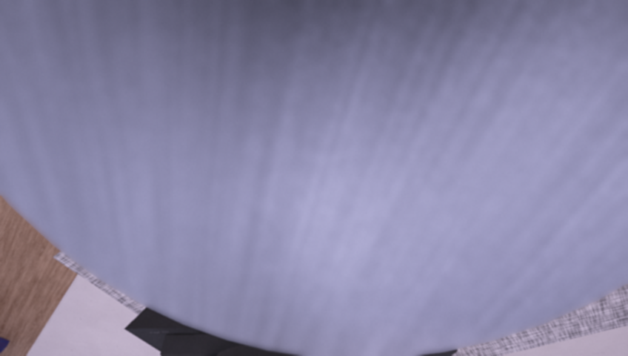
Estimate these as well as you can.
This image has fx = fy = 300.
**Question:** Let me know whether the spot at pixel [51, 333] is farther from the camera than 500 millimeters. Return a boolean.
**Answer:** False

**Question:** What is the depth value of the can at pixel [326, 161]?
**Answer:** 17 millimeters

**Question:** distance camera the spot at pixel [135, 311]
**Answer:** 259 millimeters

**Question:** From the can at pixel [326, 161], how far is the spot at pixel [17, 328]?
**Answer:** 2801 millimeters

